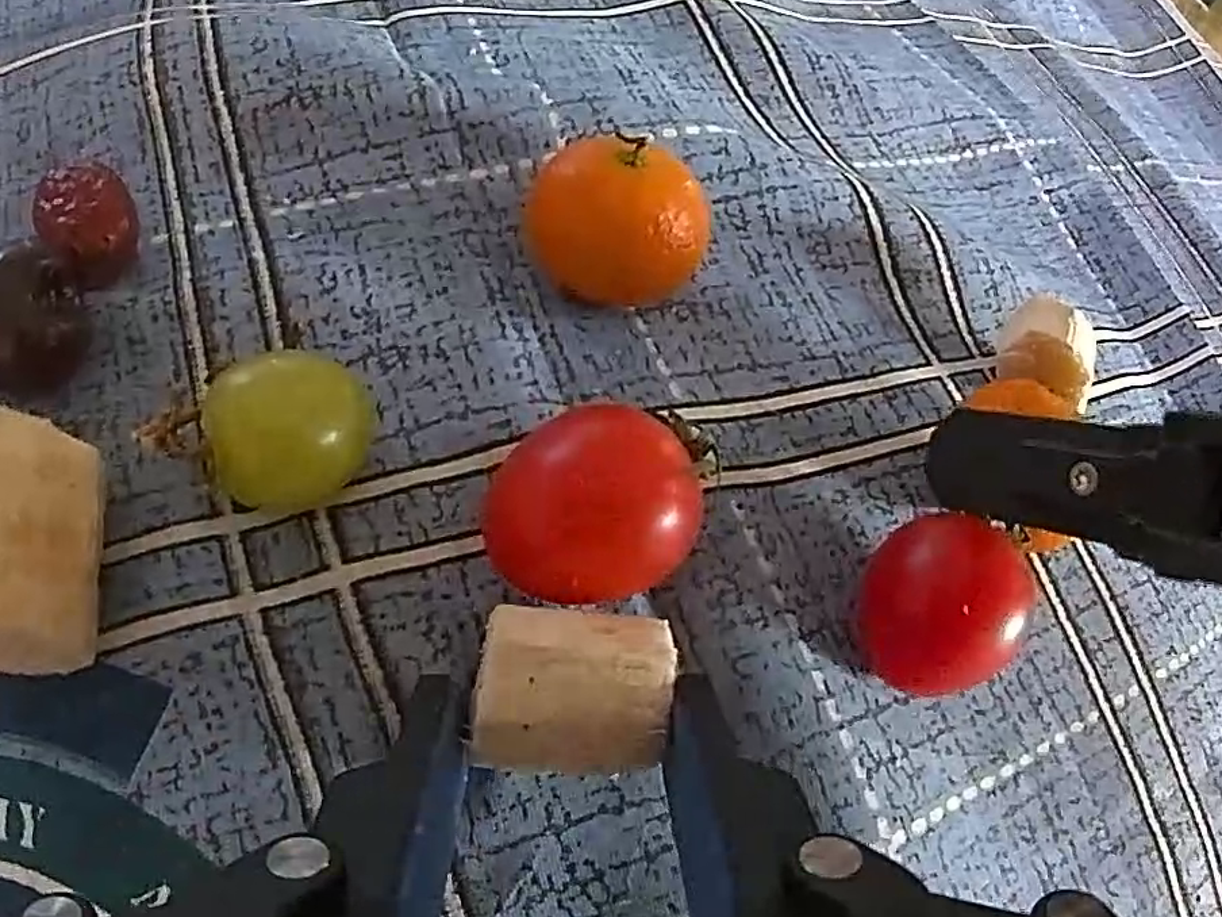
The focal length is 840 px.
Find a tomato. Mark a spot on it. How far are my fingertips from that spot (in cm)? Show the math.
Where the fingertips would meet: at (560, 703), depth ~ 13.1 cm
Tomato: at (595, 502), depth ~ 12.1 cm
Forward = object depth - fingertip depth = 12.1 - 13.1 = -1.0 cm
Right of the fingertips ~ 0.5 cm
Down from the fingertips ~ -3.2 cm
Total distance = sqrt(forward**2 + right**2 + down**2) = sqrt((-1.0)**2 + 0.5**2 + (-3.2)**2) = 3.4 cm
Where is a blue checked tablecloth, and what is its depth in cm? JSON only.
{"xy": [737, 4], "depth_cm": 22.7}
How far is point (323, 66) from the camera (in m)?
0.175
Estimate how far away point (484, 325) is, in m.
0.158
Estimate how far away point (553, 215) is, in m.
0.151
